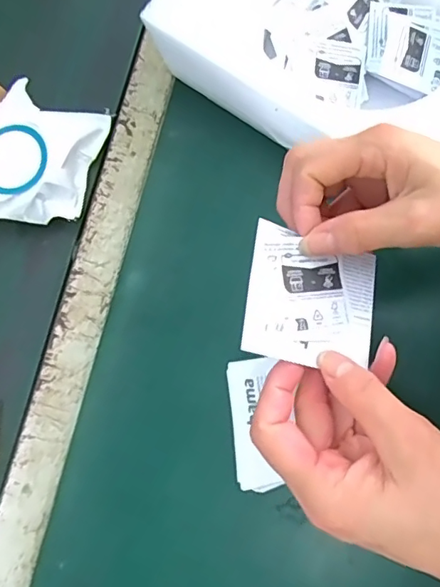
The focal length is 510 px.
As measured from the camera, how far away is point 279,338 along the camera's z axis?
25.6 cm

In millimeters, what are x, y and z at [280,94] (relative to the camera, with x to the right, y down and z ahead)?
(48, -156, 381)

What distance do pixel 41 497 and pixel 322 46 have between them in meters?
0.390

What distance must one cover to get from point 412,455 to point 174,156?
0.992 feet

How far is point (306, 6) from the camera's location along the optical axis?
1.216ft

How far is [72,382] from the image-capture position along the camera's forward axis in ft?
1.388

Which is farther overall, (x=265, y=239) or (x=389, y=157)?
(x=265, y=239)

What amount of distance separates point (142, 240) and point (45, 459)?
0.171 metres

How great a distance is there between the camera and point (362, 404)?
0.777 ft

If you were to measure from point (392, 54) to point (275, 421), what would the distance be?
11.03 inches

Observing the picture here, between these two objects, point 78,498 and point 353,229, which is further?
point 78,498

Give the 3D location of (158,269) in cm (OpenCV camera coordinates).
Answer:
(-4.2, -2.1, 41.0)

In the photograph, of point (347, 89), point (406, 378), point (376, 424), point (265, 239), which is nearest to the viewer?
point (376, 424)

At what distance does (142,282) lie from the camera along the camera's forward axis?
1.350 ft

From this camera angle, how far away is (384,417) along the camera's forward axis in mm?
230

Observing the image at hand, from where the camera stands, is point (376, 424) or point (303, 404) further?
point (303, 404)

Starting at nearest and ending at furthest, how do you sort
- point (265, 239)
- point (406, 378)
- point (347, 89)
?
point (265, 239) → point (347, 89) → point (406, 378)

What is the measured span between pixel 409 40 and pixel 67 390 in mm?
368

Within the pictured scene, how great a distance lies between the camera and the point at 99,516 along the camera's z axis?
40.6 centimetres

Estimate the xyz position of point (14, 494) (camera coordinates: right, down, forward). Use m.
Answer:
(-0.137, 0.138, 0.421)

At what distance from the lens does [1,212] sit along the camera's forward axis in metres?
0.421

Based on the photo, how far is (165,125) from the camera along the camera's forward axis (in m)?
0.433

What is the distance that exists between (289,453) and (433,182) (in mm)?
146
